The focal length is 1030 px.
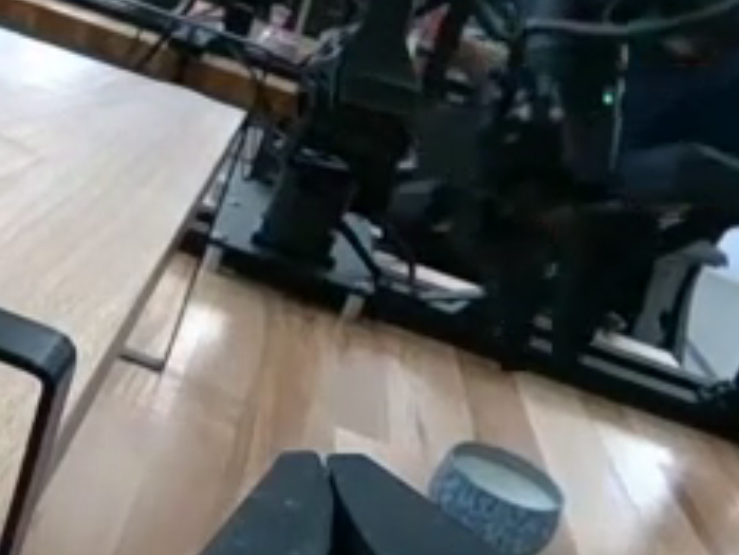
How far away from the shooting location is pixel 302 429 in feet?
1.81

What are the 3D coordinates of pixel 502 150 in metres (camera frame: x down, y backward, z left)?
(-0.064, -0.548, -0.066)

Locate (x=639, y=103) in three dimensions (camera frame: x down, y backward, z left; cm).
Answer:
(-8.0, -50.6, -12.3)

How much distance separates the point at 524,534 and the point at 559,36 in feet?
0.77

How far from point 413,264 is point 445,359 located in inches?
4.14

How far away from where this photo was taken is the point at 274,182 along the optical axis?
2.717ft

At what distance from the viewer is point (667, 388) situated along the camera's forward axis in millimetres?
842

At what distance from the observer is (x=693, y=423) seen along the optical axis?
0.84m

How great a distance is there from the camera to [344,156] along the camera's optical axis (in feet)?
2.44

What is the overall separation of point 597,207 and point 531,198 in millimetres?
36

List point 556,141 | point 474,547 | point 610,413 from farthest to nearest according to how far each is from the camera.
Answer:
point 610,413, point 556,141, point 474,547

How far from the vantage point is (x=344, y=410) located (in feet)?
1.95

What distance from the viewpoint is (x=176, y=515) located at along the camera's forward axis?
16.96 inches

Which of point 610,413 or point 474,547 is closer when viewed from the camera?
point 474,547

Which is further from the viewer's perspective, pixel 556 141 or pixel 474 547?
pixel 556 141

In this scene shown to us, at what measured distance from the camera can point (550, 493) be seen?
0.50 meters

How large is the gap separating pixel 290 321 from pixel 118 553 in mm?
329

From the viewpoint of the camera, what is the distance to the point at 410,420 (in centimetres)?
62.4

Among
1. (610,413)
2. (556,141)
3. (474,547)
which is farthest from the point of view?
(610,413)

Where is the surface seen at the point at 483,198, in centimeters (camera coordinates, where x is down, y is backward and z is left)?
(-4.1, -56.5, -5.8)

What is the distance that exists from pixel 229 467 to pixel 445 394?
0.23 m

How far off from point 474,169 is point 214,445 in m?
0.20
